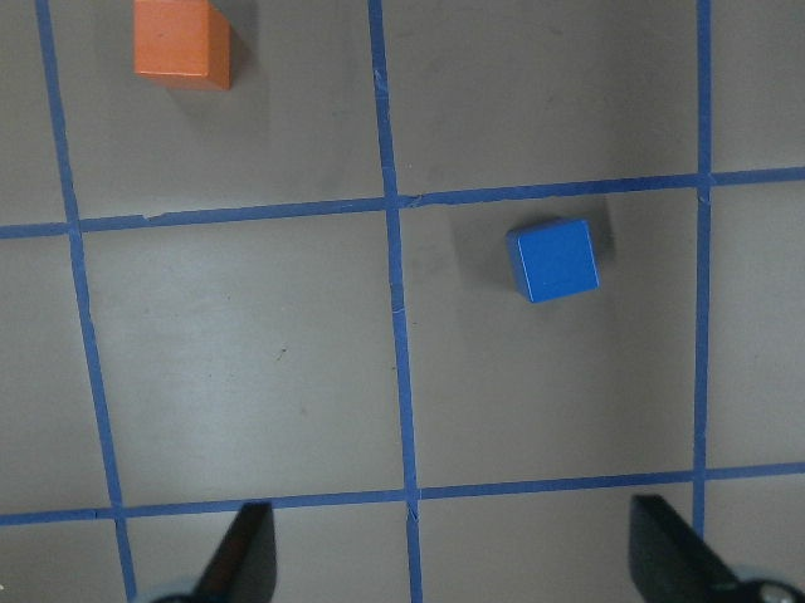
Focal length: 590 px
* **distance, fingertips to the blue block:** 27 centimeters
